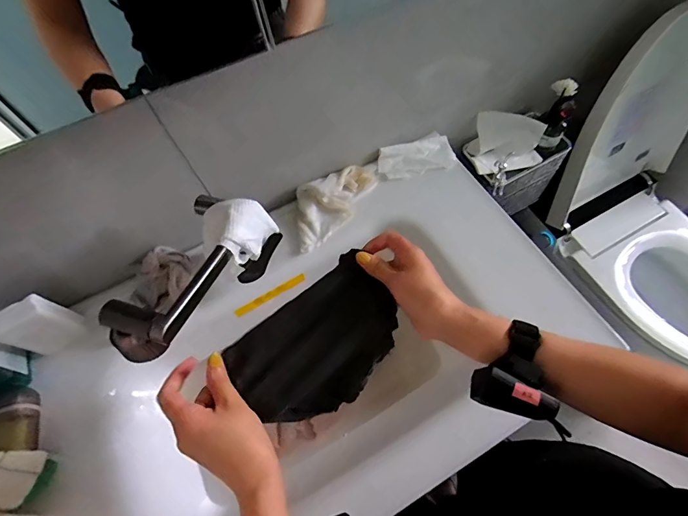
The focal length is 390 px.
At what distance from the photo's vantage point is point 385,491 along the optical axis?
1.509ft

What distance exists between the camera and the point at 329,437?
2.072 ft

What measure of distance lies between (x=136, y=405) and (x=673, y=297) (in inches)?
51.70

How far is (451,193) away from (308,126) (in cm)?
27.0

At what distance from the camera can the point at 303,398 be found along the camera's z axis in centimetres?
39.8

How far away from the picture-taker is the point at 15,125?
141.8cm

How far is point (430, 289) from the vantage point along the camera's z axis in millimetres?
377

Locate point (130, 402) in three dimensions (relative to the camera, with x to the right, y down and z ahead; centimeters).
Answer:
(-29.4, 20.0, 56.5)

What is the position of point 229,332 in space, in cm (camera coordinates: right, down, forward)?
(-17.8, 11.8, 62.9)

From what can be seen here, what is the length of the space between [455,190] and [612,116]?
623 millimetres

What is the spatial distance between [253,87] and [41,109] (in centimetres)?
117.9

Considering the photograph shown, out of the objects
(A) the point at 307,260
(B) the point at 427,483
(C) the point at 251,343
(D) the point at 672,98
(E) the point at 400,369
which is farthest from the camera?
(D) the point at 672,98

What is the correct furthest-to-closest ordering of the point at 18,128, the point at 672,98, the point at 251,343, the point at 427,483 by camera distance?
the point at 18,128
the point at 672,98
the point at 427,483
the point at 251,343

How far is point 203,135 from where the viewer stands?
59.2 centimetres

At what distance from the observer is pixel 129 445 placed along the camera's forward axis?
0.540 m

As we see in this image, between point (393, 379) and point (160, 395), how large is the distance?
449mm

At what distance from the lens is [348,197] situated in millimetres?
668

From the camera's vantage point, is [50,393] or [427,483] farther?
[50,393]

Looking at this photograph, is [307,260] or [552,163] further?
[552,163]

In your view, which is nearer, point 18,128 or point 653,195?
point 653,195

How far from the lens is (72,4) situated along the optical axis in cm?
60.3

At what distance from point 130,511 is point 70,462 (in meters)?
0.101

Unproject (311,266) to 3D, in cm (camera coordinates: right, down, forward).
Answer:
(-5.0, 1.3, 63.6)
